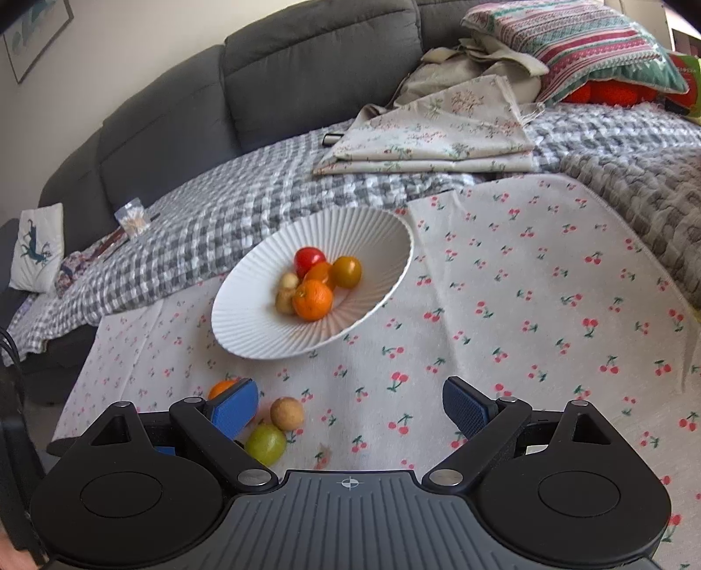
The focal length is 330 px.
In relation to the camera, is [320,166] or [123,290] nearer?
[320,166]

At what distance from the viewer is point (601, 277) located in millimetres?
214

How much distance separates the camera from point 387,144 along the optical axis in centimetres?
42.2

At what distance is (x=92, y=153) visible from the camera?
35.33 inches

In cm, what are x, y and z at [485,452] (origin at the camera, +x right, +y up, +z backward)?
(3.0, -3.3, -6.3)

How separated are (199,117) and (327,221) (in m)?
0.767

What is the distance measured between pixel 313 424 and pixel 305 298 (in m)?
0.113

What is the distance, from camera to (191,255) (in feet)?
1.528

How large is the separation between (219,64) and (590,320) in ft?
3.760

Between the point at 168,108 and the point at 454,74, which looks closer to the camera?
the point at 454,74

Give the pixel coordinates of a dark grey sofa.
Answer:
(307, 66)

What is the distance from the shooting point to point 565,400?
0.176 m

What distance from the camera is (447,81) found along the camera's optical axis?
1.627 ft

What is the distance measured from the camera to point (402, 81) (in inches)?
26.08

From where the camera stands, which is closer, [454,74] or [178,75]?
[454,74]

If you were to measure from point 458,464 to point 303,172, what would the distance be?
19.97 inches

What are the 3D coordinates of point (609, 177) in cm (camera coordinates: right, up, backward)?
(27.5, 13.4, -24.9)

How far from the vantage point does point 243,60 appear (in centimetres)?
74.6
